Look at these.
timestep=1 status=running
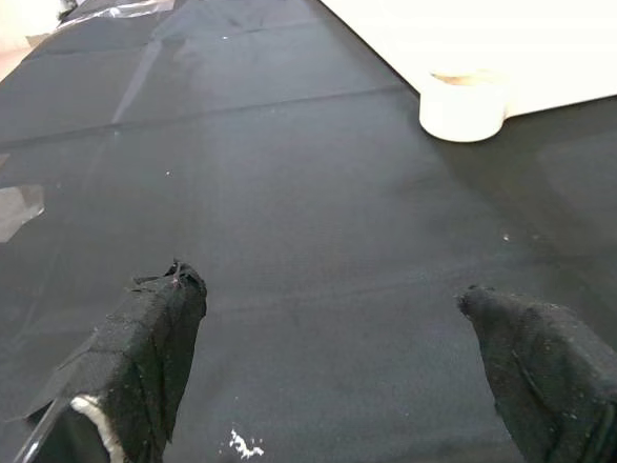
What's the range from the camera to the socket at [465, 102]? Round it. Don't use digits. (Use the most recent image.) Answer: Eleven inches.
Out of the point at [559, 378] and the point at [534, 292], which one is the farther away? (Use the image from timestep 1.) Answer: The point at [534, 292].
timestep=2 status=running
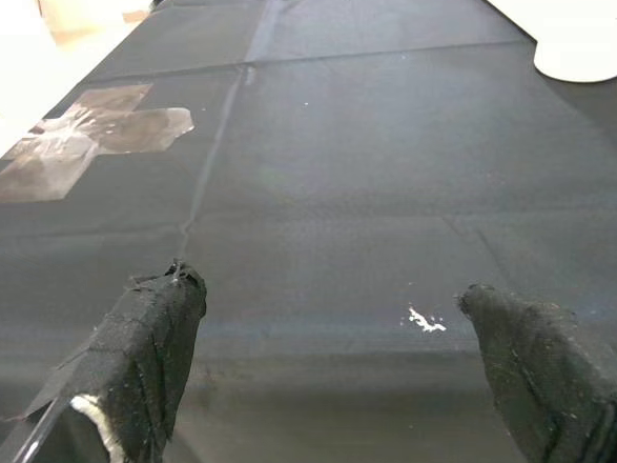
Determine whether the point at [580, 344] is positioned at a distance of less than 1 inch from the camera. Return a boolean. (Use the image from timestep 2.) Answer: False
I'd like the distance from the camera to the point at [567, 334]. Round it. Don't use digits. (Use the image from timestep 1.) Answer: Three inches.
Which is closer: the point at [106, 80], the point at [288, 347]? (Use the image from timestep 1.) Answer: The point at [288, 347].
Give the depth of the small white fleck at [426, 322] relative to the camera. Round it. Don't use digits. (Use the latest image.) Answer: Seven inches.
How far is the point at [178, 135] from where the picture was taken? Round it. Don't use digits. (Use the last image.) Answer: Twelve inches.
